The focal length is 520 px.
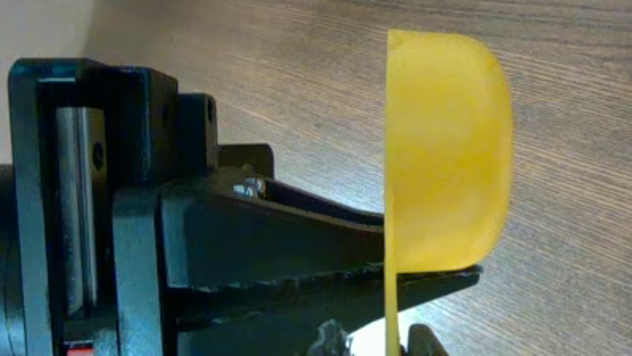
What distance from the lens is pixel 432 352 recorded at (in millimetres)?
78

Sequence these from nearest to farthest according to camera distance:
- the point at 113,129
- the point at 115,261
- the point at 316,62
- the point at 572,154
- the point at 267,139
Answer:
the point at 115,261 < the point at 113,129 < the point at 572,154 < the point at 316,62 < the point at 267,139

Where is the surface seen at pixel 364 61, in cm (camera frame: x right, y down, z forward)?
(3.7, -8.7, 37.8)

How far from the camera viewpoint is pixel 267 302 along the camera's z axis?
0.119 meters

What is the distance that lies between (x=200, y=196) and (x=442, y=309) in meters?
0.248

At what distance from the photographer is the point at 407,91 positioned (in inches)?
4.33

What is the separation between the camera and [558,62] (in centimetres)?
27.7

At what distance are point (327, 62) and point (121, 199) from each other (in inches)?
12.29

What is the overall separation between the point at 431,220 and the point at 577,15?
0.738 ft

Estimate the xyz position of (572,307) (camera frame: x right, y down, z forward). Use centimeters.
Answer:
(13.9, 7.0, 26.6)

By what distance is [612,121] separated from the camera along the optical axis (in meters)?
0.255

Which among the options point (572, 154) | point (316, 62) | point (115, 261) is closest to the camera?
point (115, 261)

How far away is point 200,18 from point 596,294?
0.440 metres

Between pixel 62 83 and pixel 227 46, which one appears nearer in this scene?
pixel 62 83

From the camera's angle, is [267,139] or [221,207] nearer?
[221,207]

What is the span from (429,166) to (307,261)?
3.5cm

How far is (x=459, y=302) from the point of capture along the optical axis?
31.3cm

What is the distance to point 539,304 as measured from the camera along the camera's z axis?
0.913ft

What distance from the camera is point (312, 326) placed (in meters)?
0.120

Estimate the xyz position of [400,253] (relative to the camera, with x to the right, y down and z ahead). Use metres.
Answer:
(0.019, 0.016, 0.111)

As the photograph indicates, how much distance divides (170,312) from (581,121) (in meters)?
0.240

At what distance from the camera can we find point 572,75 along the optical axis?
271 mm

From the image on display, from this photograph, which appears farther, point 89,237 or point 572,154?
point 572,154
